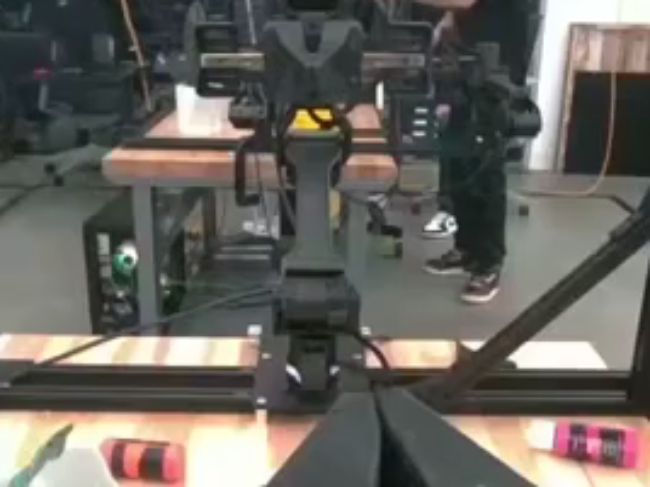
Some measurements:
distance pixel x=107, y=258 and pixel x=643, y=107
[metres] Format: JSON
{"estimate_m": 3.20}
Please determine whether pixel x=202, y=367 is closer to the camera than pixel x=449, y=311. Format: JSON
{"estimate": true}
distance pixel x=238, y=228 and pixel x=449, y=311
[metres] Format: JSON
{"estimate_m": 0.98}
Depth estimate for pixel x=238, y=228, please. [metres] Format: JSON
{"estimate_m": 3.41}
